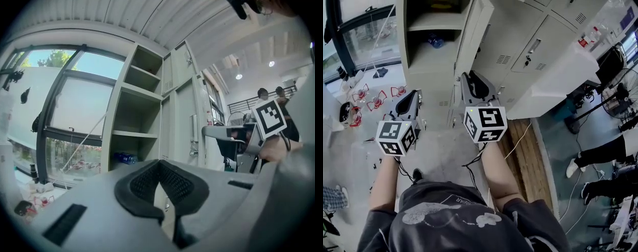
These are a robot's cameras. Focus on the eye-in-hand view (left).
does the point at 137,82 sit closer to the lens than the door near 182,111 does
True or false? false
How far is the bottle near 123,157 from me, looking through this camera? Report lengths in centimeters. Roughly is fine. 49 centimeters
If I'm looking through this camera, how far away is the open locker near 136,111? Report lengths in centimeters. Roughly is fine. 75 centimeters
